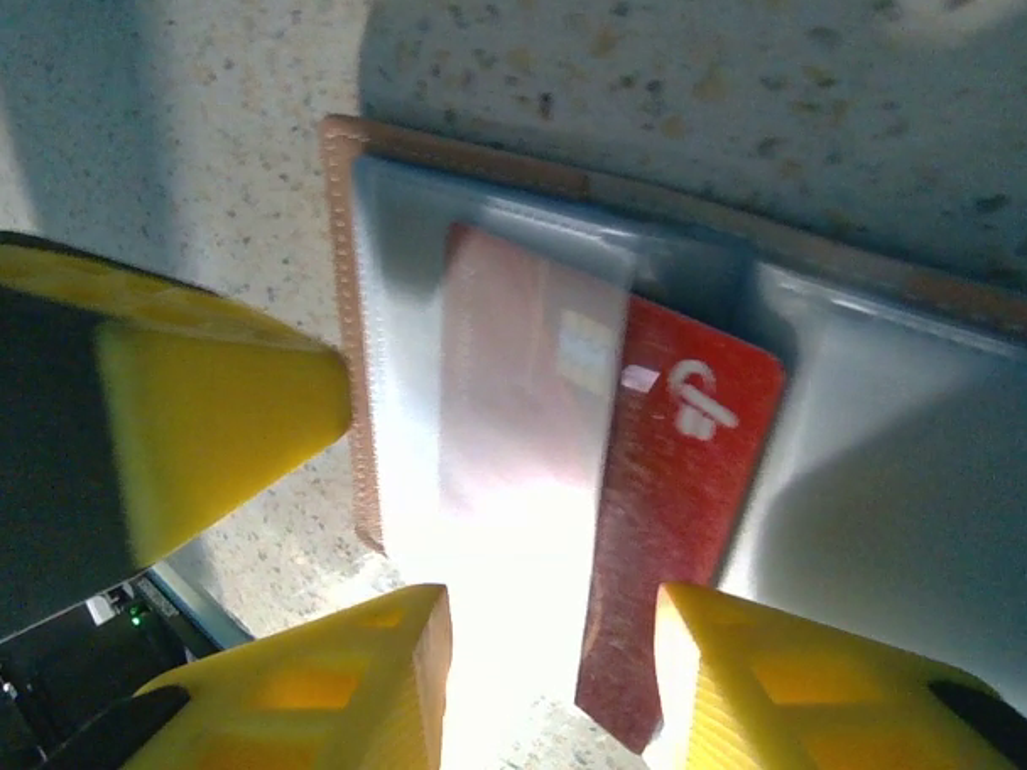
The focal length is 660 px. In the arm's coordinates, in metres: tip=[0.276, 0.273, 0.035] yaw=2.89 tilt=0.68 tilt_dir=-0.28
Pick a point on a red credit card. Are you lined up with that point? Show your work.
Red credit card: at (700, 390)
Where the gripper would land, going straight down: (589, 582)
Gap right in the image ≈ 0.014 m
Gap up in the image ≈ 0.038 m
Image right, in the arm's axes = (cos(yaw), sin(yaw)) = (cos(2.89), sin(2.89)) = (-0.969, 0.249)
Image up, in the arm's axes = (-sin(yaw), cos(yaw)) = (-0.249, -0.969)
Move = gap right · image right + gap up · image up = 0.014 · (-0.969, 0.249) + 0.038 · (-0.249, -0.969) = (-0.023, -0.033) m
Goal = tip + move = (0.276, 0.273) + (-0.023, -0.033) = (0.253, 0.240) m
Length of the move = √((-0.023)² + (-0.033)²) = 0.040 m
Lined up (within 0.02 m)? 0.040 ≥ 0.02, so no
